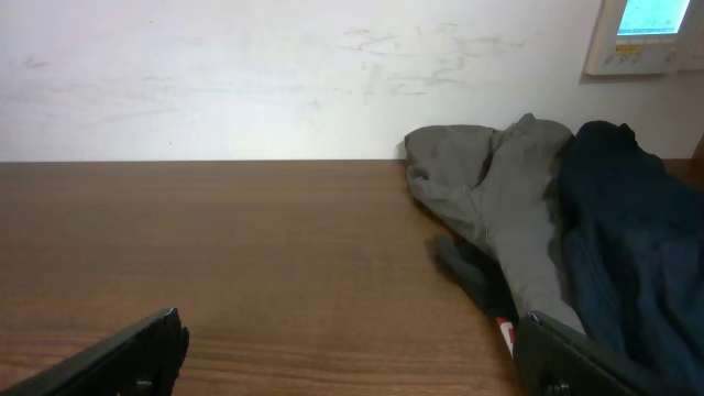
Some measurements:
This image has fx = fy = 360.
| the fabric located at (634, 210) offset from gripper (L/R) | Right 26.4 centimeters. |
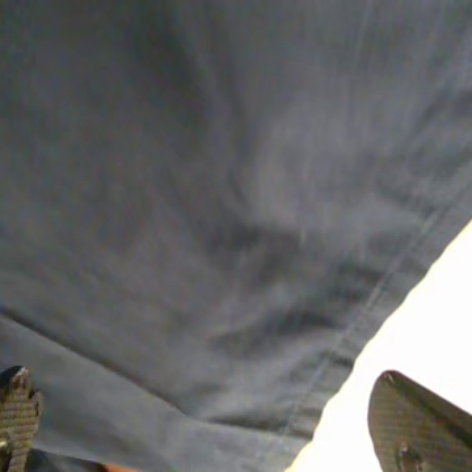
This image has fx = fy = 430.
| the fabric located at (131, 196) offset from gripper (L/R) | Left 2.9 centimeters. |
